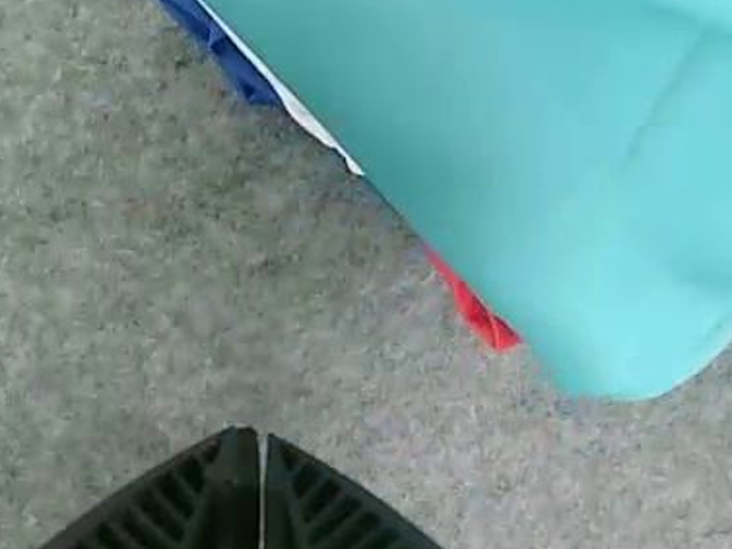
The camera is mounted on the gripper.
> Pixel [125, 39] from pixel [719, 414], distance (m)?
It's about 0.212 metres.
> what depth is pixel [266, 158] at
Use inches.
Estimated at 9.6 inches.
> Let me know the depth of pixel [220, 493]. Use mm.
Roughly 119 millimetres from the viewpoint.
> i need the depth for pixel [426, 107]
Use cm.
About 17.9 centimetres from the camera.
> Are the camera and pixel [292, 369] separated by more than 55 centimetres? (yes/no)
no
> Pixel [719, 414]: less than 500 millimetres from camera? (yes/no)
yes
